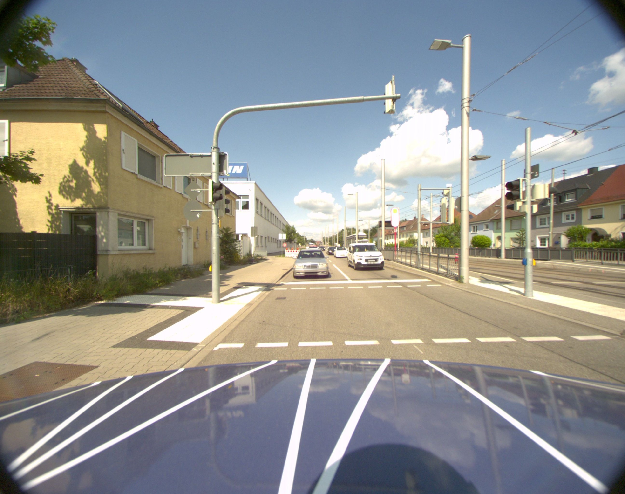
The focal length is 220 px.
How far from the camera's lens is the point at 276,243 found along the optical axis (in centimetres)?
4815

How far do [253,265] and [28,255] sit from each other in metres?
12.6

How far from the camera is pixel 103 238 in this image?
23.6ft

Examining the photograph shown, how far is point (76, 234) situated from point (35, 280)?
3034 millimetres

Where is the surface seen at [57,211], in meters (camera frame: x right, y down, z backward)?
(-8.30, -1.23, -7.10)

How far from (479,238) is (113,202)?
4368cm

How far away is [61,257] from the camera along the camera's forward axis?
6.17 m

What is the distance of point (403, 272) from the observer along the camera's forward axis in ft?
39.1

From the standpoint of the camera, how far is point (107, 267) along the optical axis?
7276mm

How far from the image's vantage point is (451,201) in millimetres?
11598

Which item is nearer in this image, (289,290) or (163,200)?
(289,290)

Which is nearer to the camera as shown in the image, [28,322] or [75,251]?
[28,322]

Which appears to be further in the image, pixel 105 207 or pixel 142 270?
pixel 142 270

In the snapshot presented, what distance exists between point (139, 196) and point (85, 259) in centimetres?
295

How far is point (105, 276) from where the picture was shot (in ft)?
23.7

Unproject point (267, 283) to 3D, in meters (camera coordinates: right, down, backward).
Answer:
(-2.05, 1.52, -9.72)

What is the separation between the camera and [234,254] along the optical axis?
16737 mm

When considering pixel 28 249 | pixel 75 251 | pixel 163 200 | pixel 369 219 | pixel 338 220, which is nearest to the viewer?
pixel 28 249

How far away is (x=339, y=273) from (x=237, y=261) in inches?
332

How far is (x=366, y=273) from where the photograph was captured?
12.6m

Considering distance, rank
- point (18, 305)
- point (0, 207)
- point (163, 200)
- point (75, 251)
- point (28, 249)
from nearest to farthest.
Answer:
point (18, 305) < point (28, 249) < point (75, 251) < point (0, 207) < point (163, 200)

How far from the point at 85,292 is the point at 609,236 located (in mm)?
42538

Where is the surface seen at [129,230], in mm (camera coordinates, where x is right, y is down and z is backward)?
(-7080, -712, -8442)
